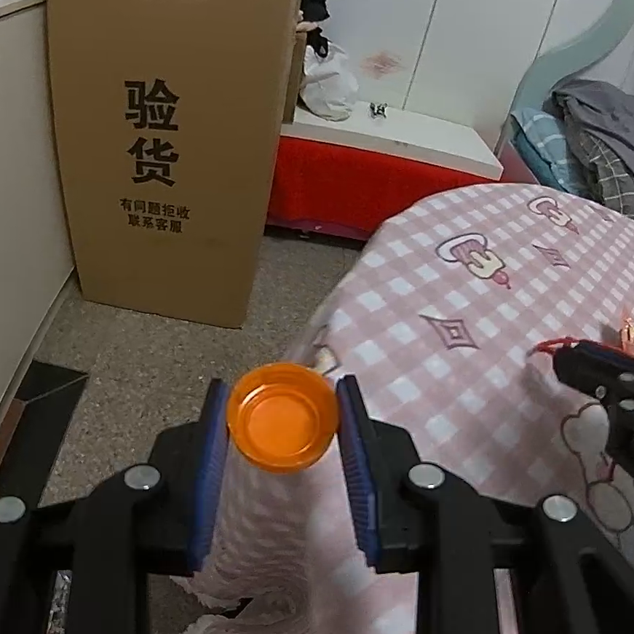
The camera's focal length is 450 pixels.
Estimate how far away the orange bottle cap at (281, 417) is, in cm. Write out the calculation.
Actual span ~ 2.8 cm
Edges: (260, 469), (303, 366)
Span in pixels = sqrt((303 - 260)**2 + (469 - 366)**2) = 112 px
Depth = focal length * actual span / span in pixels = 450 * 2.8 / 112 = 11.2 cm
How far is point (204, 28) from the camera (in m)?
0.636
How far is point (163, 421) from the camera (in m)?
0.884
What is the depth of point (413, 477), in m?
0.073
